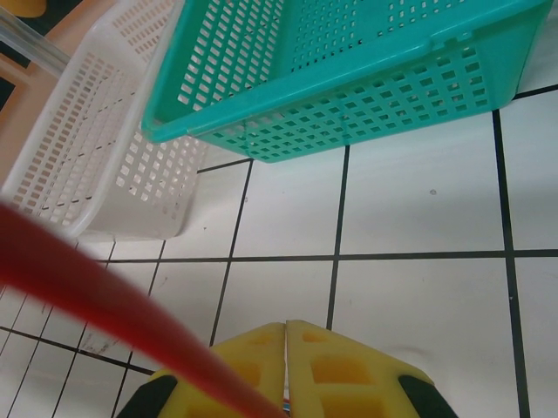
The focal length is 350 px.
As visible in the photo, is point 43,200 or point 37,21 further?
point 37,21

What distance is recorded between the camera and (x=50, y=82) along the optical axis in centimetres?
73.0

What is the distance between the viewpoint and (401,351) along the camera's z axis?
7.41 inches

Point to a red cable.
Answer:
(88, 271)

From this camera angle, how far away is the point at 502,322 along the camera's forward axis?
0.17 meters

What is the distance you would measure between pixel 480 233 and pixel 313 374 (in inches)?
6.29

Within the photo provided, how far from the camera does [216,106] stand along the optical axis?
0.647ft

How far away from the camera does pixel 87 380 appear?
13.29 inches

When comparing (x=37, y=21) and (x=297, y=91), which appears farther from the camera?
(x=37, y=21)

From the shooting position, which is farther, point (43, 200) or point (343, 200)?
point (43, 200)

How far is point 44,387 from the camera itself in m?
0.38

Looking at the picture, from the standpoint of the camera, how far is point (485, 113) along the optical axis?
0.705ft

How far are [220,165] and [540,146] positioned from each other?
26.6 centimetres

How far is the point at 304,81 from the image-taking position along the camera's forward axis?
0.534 ft

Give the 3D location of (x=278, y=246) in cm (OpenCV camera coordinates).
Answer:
(0.0, 2.7, 26.8)

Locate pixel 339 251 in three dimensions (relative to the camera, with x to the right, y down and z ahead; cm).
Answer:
(4.2, 2.6, 23.5)

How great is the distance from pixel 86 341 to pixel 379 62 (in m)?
0.39

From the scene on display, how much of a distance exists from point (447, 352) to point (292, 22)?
355mm
